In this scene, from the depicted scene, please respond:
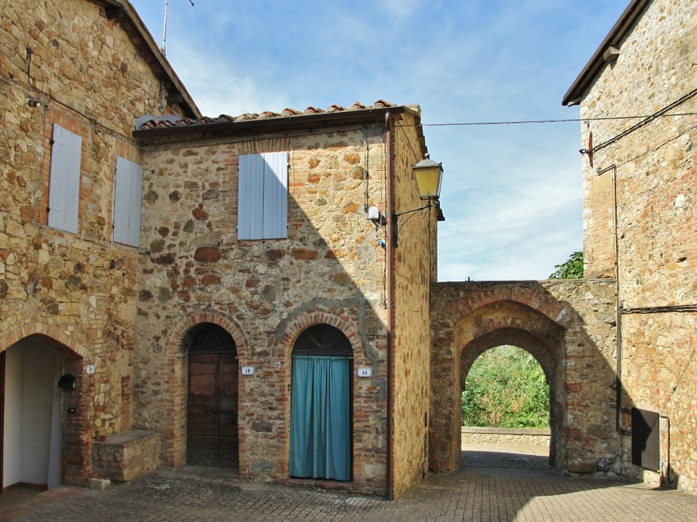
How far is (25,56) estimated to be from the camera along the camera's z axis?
26.9 feet

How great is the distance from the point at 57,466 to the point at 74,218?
3.87 metres

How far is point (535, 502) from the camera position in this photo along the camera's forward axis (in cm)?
959

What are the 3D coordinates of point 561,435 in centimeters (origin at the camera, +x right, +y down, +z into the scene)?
(454, 373, 1275)

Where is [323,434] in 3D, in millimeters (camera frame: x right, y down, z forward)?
(-408, 2775, 9569)

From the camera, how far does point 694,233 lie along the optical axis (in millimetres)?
9809

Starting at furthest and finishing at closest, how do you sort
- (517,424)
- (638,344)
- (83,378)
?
(517,424) → (638,344) → (83,378)

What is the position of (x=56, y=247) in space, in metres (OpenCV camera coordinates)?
(-4.23, -0.20, 8.61)

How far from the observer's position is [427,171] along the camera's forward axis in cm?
862

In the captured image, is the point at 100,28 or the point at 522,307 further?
the point at 522,307

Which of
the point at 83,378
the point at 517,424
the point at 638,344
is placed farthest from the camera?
the point at 517,424

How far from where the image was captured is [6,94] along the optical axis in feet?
25.7

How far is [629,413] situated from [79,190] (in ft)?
35.4

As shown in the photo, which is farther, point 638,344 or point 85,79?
point 638,344

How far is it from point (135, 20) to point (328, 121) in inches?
154

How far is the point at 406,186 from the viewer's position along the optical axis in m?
10.8

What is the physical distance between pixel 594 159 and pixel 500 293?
12.2ft

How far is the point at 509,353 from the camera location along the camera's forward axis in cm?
2885

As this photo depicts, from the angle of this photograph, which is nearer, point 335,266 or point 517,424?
point 335,266

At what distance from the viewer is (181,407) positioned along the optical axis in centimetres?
1021

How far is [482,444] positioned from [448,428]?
7.55 metres

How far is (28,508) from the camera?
26.4 feet

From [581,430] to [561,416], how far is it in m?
0.59
